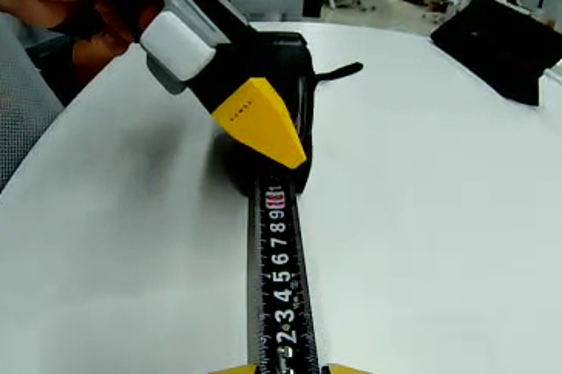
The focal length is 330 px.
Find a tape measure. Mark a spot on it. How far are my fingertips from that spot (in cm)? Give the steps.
Where the fingertips would meet: pixel (302, 355), depth ≈ 12.5 cm
Tape measure: pixel (283, 348), depth ≈ 11.6 cm
Ahead = object depth − fingertip depth = 11.6 − 12.5 = -0.9 cm
Right of the fingertips ≈ -0.8 cm
Down from the fingertips ≈ -0.8 cm
Distance = √(ahead² + right² + down²) = √((-0.9)² + (-0.8)² + (-0.8)²) = 1.4 cm
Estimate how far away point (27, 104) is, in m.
0.250
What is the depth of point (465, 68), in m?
0.425
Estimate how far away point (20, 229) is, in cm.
17.1
